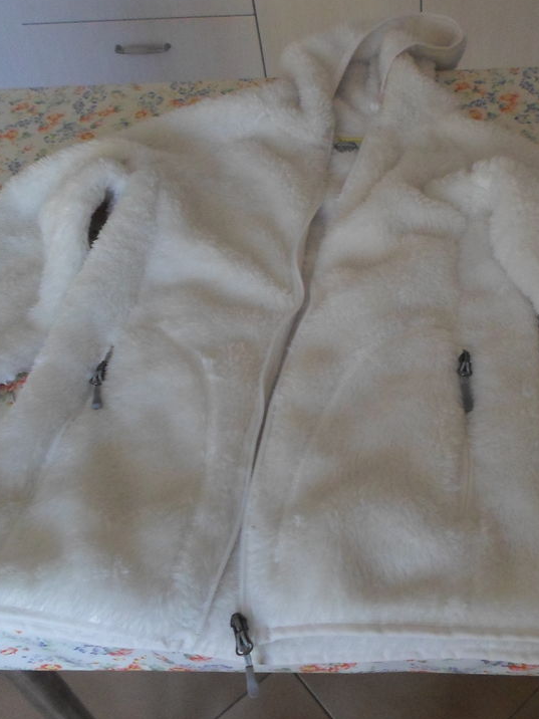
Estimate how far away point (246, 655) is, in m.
0.457
